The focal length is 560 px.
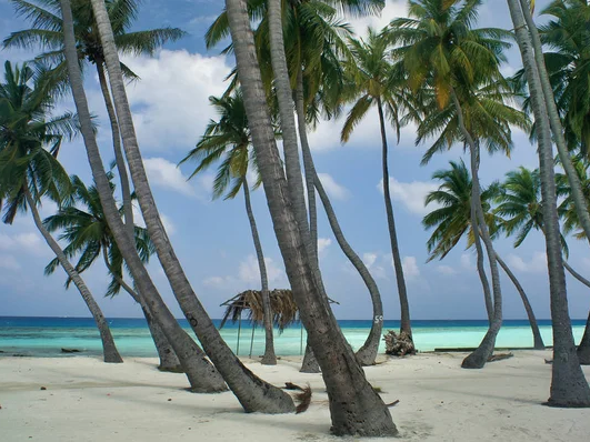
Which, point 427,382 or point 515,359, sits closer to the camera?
point 427,382

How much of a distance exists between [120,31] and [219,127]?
4206 mm

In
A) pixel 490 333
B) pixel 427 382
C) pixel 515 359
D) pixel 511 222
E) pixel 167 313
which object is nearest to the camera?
pixel 167 313

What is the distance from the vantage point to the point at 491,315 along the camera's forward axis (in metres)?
18.4

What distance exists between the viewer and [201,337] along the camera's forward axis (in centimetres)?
805

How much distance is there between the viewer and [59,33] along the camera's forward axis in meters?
16.5

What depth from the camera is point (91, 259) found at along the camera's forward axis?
23686 mm

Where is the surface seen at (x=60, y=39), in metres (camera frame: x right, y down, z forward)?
(-7.05, -5.46, 16.68)

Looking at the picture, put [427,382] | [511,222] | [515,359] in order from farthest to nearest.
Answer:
[511,222]
[515,359]
[427,382]

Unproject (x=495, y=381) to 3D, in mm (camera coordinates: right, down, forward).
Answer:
(4218, 3386, 11814)

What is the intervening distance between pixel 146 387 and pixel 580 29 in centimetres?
1377

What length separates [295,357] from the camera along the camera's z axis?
21.2m

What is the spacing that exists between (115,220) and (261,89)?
473cm

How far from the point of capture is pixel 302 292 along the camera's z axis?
631 centimetres

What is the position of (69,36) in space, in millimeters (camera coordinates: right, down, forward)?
(-4723, -3874, 11611)

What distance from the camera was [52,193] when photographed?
68.8ft

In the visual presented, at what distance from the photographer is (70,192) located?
19.6 metres

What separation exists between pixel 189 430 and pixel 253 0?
36.9ft

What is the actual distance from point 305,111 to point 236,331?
4128 cm

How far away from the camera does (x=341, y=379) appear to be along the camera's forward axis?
6.24 m

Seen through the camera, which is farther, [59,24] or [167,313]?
[59,24]

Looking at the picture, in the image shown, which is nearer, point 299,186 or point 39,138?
point 299,186

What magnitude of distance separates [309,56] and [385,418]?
35.0 ft
